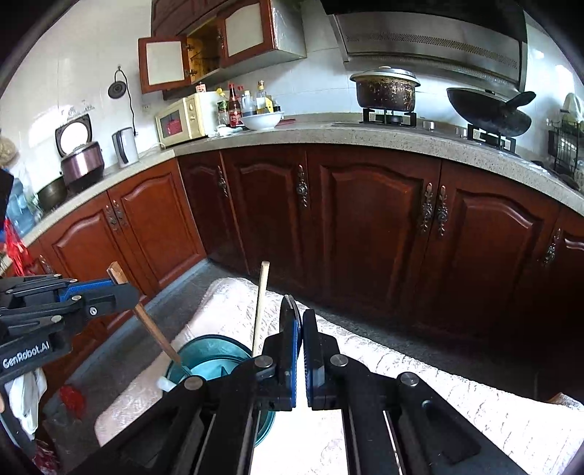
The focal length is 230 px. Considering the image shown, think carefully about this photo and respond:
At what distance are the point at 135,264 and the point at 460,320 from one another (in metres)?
1.52

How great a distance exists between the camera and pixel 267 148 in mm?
712

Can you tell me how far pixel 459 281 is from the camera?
22.73 inches

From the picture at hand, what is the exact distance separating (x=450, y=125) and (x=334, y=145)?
2.276 ft

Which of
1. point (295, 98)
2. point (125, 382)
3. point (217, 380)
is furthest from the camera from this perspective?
point (295, 98)

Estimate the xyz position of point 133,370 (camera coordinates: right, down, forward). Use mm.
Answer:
(-841, 575, 851)

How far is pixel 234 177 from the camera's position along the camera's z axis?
87.6cm

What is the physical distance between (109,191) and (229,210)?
62.6 centimetres

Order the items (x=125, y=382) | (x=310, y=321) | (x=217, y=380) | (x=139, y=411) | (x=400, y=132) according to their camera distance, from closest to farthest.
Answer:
(x=217, y=380) < (x=310, y=321) < (x=139, y=411) < (x=400, y=132) < (x=125, y=382)

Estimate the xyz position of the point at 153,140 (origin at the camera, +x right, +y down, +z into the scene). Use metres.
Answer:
(-1.056, -0.898, 1.272)

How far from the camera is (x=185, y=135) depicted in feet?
3.67

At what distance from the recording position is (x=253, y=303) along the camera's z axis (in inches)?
14.76

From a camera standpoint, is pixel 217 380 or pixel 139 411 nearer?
pixel 217 380

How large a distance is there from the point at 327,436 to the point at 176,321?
112.8 centimetres

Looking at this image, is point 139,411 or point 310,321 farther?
point 139,411

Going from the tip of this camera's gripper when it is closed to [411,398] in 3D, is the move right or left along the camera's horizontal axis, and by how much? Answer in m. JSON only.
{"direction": "right", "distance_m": 0.037}

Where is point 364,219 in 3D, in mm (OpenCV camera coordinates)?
(220, -127, 676)

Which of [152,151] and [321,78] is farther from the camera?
[152,151]

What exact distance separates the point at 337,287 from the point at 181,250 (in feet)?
3.09

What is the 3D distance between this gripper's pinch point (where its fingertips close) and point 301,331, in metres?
0.02

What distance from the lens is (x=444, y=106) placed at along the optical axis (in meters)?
0.68

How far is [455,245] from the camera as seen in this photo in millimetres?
534

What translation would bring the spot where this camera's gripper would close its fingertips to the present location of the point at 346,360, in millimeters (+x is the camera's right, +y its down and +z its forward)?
(19, 3, -48)

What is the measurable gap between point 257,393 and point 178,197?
4.227 feet

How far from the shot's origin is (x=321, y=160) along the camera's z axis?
63.8 centimetres

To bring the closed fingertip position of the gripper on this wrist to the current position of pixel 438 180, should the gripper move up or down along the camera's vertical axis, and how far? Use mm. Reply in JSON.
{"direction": "up", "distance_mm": 245}

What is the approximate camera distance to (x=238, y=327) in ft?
1.18
